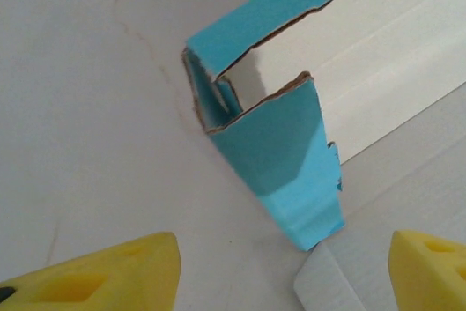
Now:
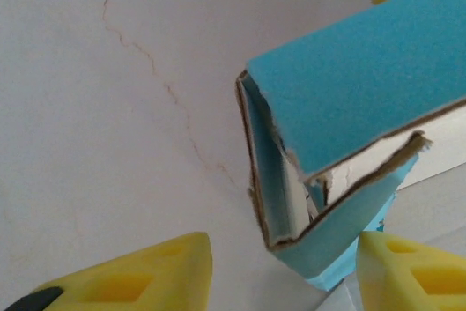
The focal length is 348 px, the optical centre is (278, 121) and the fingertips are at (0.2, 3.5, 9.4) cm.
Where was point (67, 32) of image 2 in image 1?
[84, 25]
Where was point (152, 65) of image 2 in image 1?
[151, 51]
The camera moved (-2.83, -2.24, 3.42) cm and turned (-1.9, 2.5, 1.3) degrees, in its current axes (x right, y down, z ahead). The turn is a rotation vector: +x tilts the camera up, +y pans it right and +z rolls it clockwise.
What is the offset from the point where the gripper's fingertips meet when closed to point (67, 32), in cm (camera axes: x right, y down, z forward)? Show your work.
Same point in image 1: (84, 25)
Lens distortion: small
With the camera's turn undone = (84, 25) rotated by (1.9, -2.5, -1.3) degrees = (59, 15)
Disparity in y = 15 - 32 = -17 px
Pixels from centre = 15 - 121 = -106 px
Depth = (focal length * move down - pixels from centre * move ahead) / disparity = (348 * (-2.24) - (-106) * 3.42) / (-17) = (-779.52 - (-362.52)) / (-17) = -417 / (-17) = 24.5 cm
Right of the camera = (x - centre x) * depth / focal length = (67 - 278) * 24.5 / 348 = -14.9 cm
Down from the camera = (y - centre y) * depth / focal length = (32 - 121) * 24.5 / 348 = -6.3 cm
From the fingertips = (right, down, depth) - fingertips = (-14.9, -6.3, 24.5) - (0.2, 3.5, 9.4) = (-15.1, -9.8, 15.1) cm
Is that point where the fingertips would close? no
